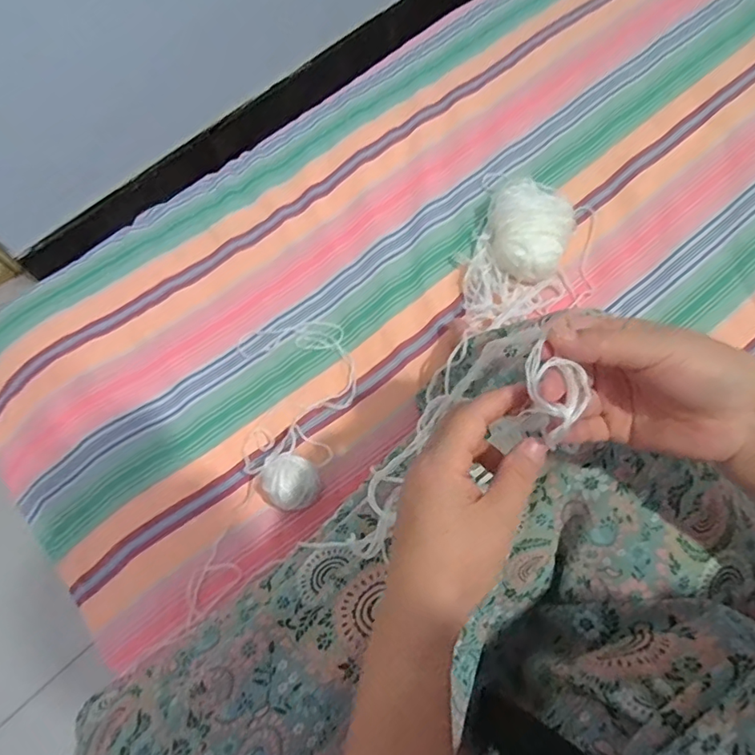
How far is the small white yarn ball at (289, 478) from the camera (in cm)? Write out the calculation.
Edge pixels: (257, 484), (321, 484)
Real size ≈ 6.3 cm
Size in the image = 321 − 257 = 64 px
Focal length ≈ 520 px
Depth = focal length × real size / size in the image = 520 × 6.3 / 64 = 51.2 cm
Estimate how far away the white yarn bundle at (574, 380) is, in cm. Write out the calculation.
Edge pixels: (576, 363), (526, 433)
Real size ≈ 4.6 cm
Size in the image = √((576 − 526)² + (433 − 363)²) = 86 px
Depth = focal length × real size / size in the image = 520 × 4.6 / 86 = 27.8 cm
